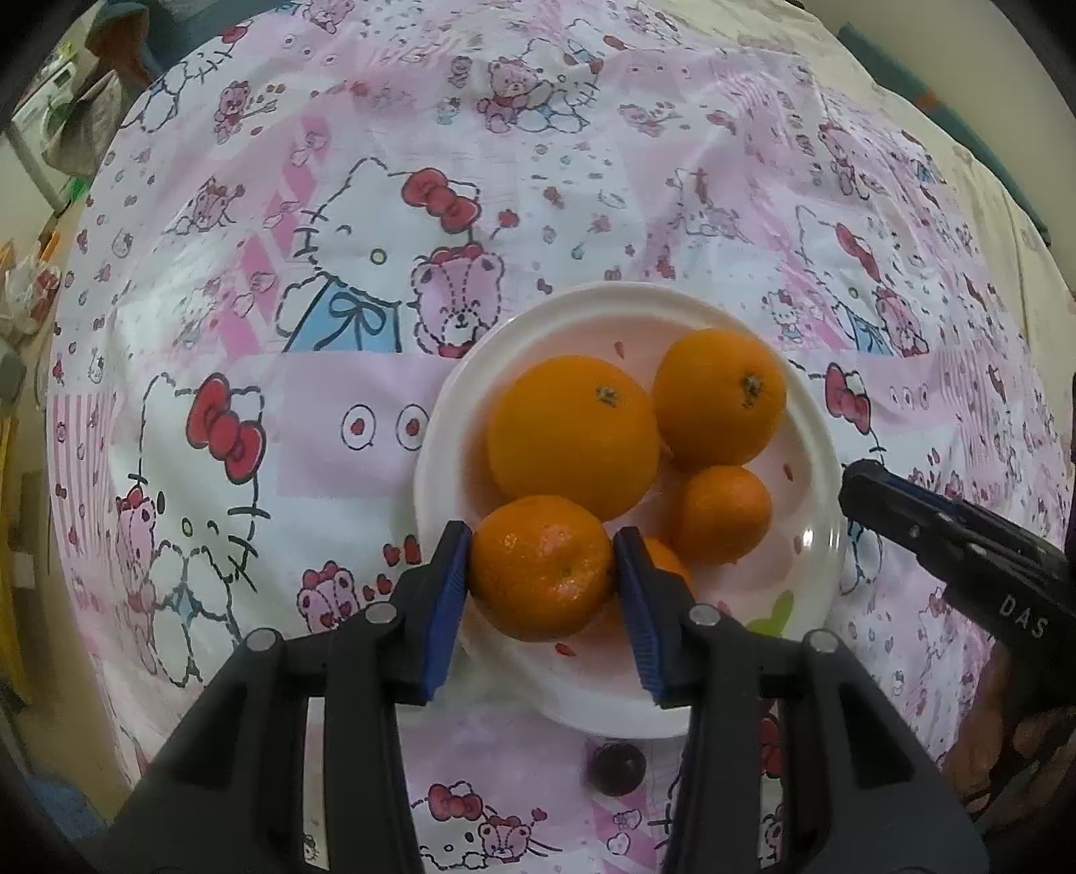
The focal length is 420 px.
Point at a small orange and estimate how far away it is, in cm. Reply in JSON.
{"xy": [539, 553], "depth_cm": 10.1}
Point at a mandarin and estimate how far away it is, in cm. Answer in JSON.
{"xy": [573, 429], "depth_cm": 13.0}
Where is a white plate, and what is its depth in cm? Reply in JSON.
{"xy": [622, 323], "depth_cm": 18.6}
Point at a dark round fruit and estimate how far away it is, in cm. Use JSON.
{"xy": [618, 766], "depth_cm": 12.6}
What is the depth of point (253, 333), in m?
0.148
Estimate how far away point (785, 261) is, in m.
0.233
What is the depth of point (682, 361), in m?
0.158
